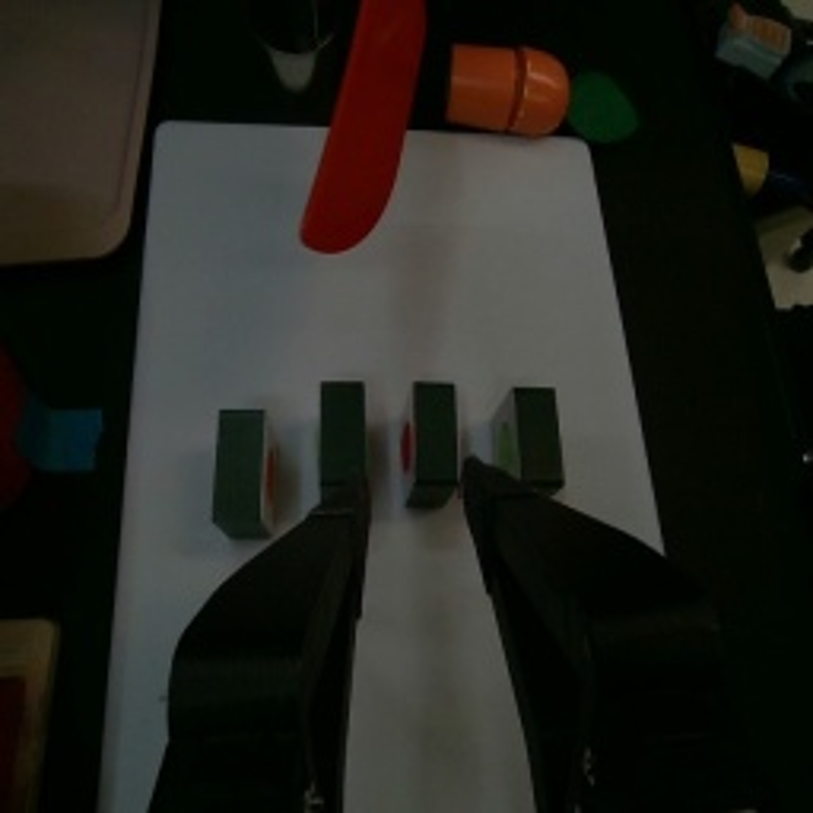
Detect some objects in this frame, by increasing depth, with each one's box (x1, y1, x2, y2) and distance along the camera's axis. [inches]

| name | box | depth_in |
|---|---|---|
| dark green rectangular block | [213, 410, 270, 540] | 7.8 |
| beige tray | [0, 619, 60, 813] | 7.9 |
| dark green rectangular block | [321, 381, 368, 495] | 8.3 |
| dark green rectangular block | [406, 381, 460, 508] | 8.3 |
| red round object | [0, 349, 32, 511] | 8.4 |
| dark green rectangular block | [492, 387, 565, 492] | 8.7 |
| blue tape piece | [16, 394, 102, 473] | 9.1 |
| white board | [102, 124, 661, 813] | 11.0 |
| beige tray | [0, 0, 159, 267] | 11.1 |
| orange plastic cup | [448, 44, 568, 137] | 11.3 |
| green plastic piece | [568, 73, 638, 143] | 12.5 |

